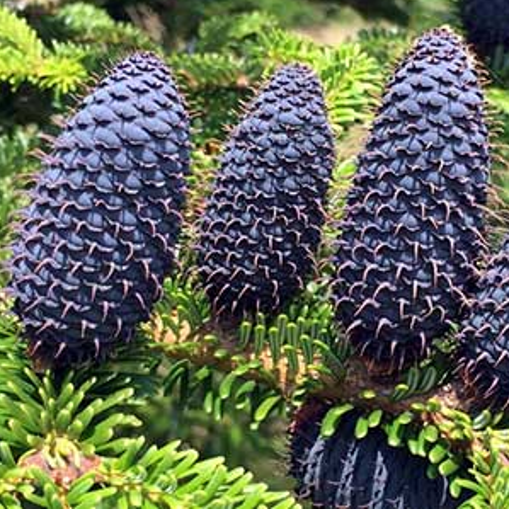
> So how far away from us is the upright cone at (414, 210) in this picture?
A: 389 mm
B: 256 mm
A
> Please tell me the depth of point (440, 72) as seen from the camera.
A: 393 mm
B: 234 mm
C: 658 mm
A
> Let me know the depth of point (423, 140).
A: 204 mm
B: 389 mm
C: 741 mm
B
